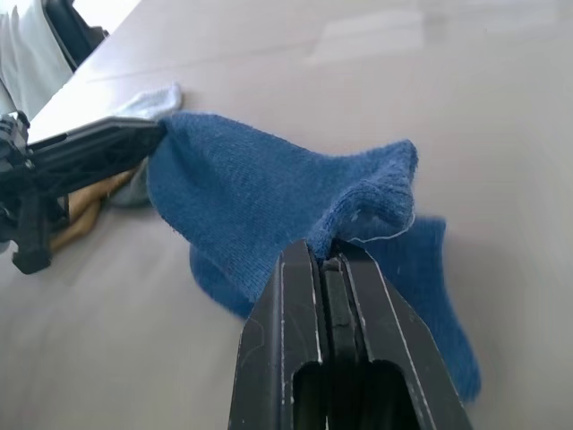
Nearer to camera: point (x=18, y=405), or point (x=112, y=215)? point (x=18, y=405)
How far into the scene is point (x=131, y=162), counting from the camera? roughly 212 millimeters
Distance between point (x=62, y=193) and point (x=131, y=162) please roughly 44 millimeters
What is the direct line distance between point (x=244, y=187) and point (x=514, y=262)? roughly 114 millimeters
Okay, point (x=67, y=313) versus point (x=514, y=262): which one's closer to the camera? point (x=514, y=262)
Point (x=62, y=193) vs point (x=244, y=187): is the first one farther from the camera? yes
